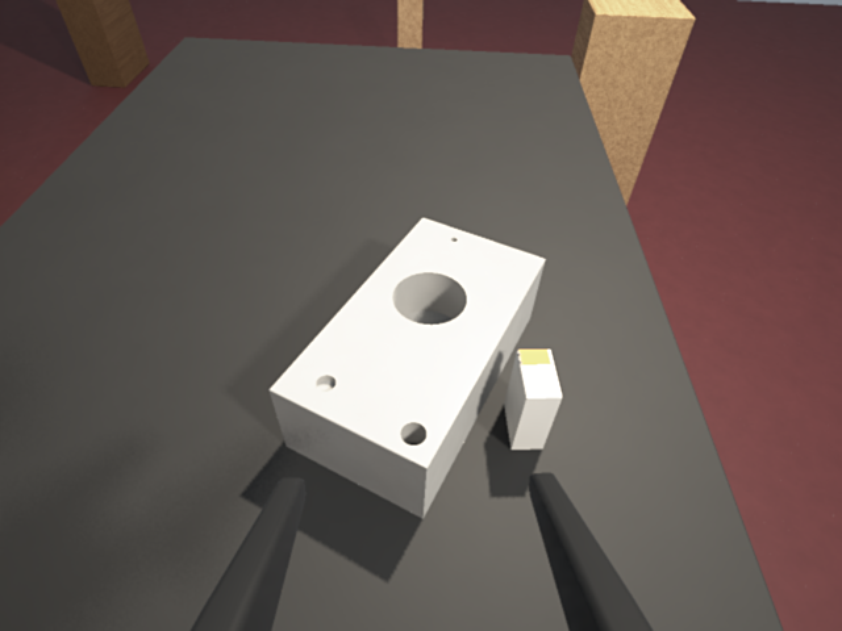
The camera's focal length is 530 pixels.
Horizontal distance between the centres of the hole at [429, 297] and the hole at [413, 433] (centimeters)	10.0
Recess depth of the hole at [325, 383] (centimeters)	0.5
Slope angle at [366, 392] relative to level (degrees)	0
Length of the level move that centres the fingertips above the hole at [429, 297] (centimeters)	17.2
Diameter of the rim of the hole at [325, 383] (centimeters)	1.1
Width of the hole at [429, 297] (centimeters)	4.8
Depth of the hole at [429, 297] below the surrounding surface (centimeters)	3.7
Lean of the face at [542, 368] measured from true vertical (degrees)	90
